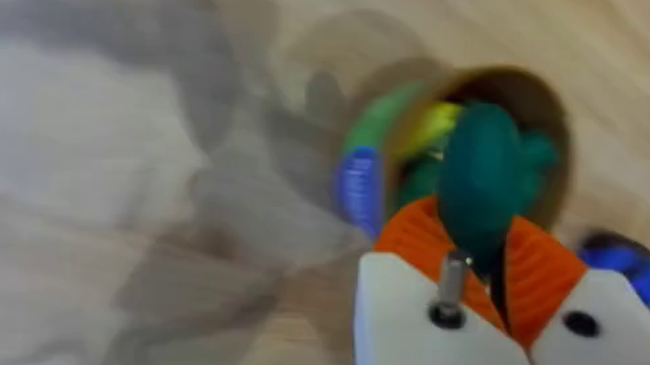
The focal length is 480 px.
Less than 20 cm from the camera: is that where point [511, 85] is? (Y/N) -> N
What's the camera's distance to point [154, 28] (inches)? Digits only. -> 11
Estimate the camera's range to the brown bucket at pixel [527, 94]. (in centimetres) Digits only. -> 30
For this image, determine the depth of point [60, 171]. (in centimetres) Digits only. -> 28
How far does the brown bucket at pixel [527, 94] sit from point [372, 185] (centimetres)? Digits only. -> 12
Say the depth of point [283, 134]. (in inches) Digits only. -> 13
